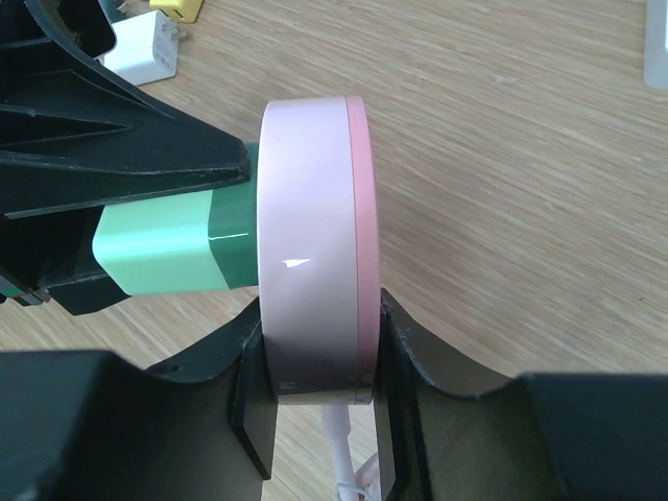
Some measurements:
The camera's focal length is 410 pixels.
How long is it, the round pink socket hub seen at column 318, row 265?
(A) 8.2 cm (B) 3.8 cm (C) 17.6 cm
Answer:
A
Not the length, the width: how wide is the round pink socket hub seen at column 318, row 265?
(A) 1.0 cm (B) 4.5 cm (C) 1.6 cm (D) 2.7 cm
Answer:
D
